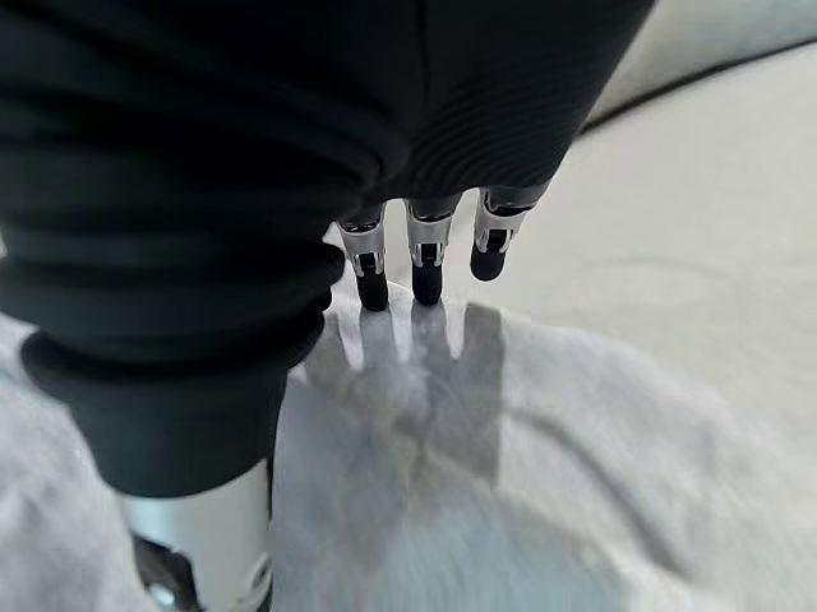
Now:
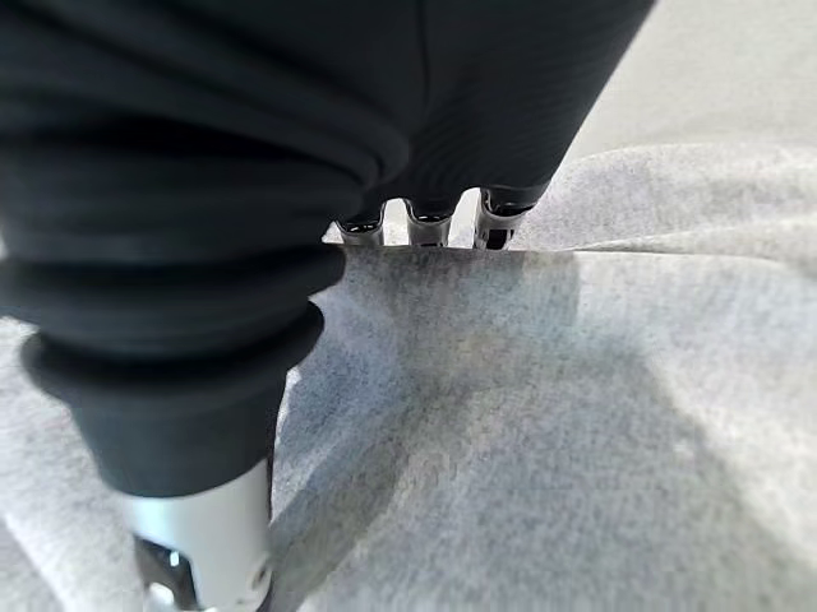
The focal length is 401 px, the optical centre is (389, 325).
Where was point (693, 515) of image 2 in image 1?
out of view
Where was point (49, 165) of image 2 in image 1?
on the gripper
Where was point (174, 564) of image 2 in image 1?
moved
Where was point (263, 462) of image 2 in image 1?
on the gripper
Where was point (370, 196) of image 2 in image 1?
on the gripper
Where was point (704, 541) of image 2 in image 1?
out of view
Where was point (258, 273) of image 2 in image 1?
on the gripper
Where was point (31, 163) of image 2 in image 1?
on the gripper
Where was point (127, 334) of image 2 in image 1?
on the gripper
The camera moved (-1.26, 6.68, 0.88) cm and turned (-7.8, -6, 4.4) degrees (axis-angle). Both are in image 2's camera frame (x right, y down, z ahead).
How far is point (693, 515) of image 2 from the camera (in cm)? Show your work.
Match in image 1: out of view, so can't triangulate
Estimated depth ≈ 9.3 cm
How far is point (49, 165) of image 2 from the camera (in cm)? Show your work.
Match in image 1: it moves with the camera, so can't triangulate
Estimated depth ≈ 4.0 cm
